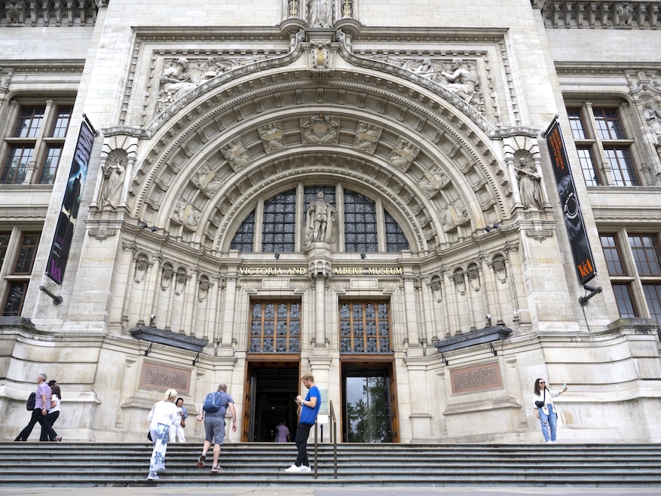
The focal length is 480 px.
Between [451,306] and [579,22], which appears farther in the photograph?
[579,22]

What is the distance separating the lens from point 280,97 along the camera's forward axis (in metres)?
18.9

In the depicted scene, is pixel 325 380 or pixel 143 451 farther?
pixel 325 380

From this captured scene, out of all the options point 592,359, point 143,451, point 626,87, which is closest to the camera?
point 143,451

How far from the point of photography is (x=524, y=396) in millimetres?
13725

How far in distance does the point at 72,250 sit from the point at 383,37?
13999 millimetres

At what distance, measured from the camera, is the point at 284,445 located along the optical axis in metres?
10.2

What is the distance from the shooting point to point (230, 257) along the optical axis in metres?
18.4

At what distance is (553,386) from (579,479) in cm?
575

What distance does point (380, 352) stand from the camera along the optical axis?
17.5 meters

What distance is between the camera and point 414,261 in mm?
18394

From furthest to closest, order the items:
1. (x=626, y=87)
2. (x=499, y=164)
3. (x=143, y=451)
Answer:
(x=626, y=87) > (x=499, y=164) > (x=143, y=451)

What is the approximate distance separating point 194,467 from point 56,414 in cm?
488

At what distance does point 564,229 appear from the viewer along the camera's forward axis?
624 inches

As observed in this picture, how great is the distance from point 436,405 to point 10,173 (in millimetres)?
18395

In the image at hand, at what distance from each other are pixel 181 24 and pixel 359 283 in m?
12.6

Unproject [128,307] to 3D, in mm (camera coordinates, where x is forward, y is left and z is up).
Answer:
(15054, 6371, -1866)

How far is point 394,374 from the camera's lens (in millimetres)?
17083

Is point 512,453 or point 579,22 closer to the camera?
point 512,453

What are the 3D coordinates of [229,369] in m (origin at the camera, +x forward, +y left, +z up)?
(16.71, 3.53, -4.25)

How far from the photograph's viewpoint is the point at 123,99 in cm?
1765

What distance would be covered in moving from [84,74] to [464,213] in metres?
15.5

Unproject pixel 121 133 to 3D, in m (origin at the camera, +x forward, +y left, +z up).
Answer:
(16.50, 7.22, 3.97)
